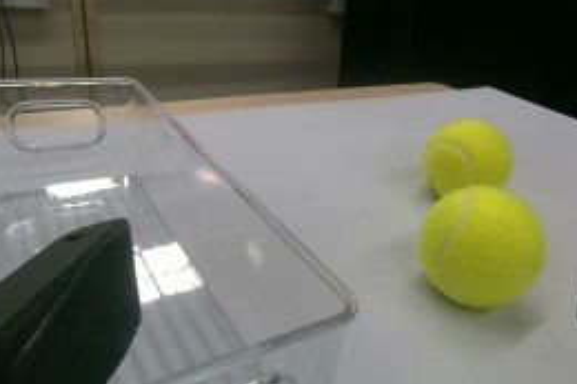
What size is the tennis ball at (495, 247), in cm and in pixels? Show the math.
Physical span ≈ 6.2 cm
Opposite edges: (420, 247), (544, 247)
Span in pixels = 544 - 420 = 124 px
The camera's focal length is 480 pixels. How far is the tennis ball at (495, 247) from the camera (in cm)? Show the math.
Depth = focal length · physical span / span in pixels = 480 · 6.2 / 124 = 24.0 cm
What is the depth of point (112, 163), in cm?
34.4
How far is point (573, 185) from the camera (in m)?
0.44
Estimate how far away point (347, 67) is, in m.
1.65
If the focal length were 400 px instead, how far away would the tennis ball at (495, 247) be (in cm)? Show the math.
Depth = focal length · physical span / span in pixels = 400 · 6.2 / 124 = 20.0 cm
